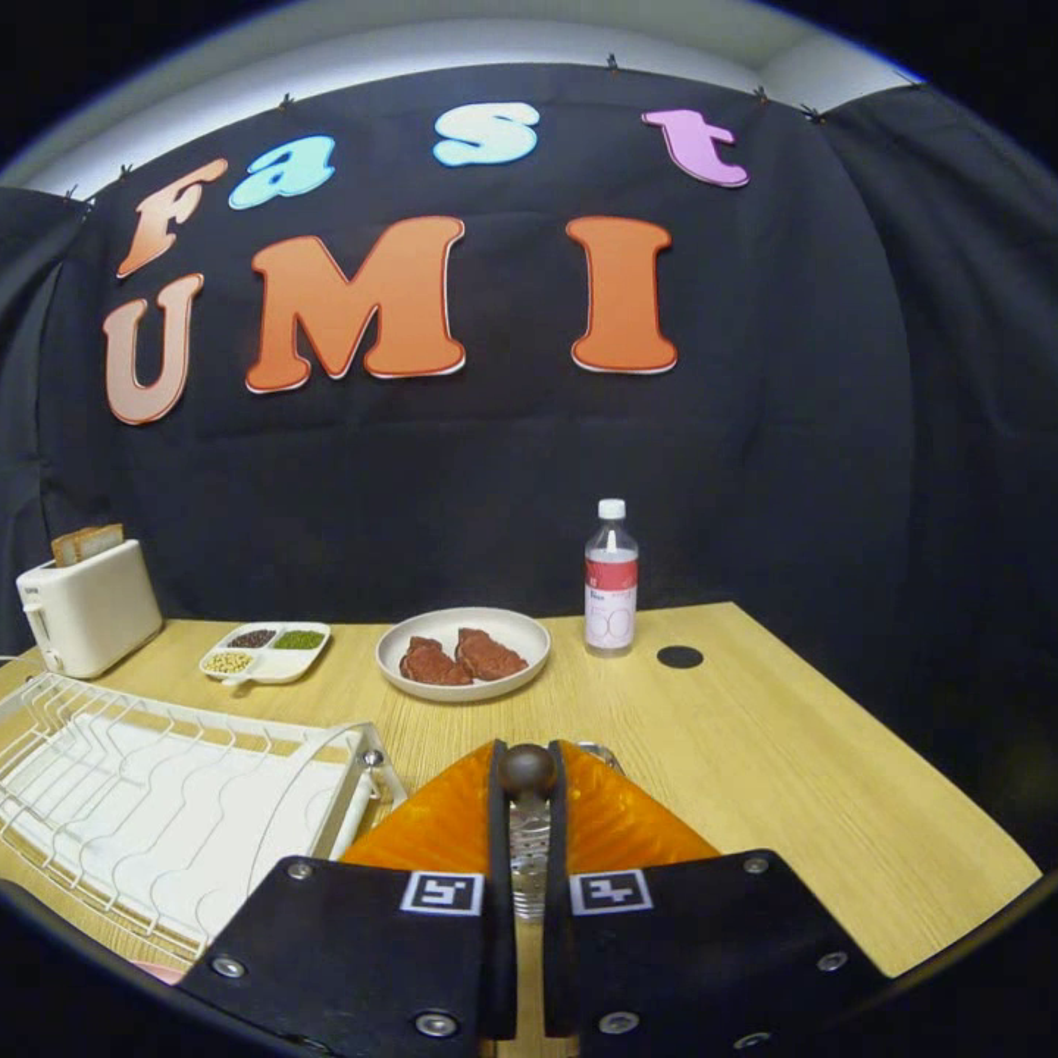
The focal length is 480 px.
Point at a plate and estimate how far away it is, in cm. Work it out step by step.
Pixel: (513, 629)
Edges: (376, 654), (547, 654)
Span in the image = 547 - 376 = 171 px
Actual span: about 18.8 cm
Distance from the camera = focal length * actual span / span in the image = 480 * 18.8 / 171 = 52.8 cm
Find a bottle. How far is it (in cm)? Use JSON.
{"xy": [610, 553], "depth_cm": 48.9}
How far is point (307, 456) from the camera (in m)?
0.62
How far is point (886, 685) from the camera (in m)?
0.69
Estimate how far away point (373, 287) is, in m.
0.55
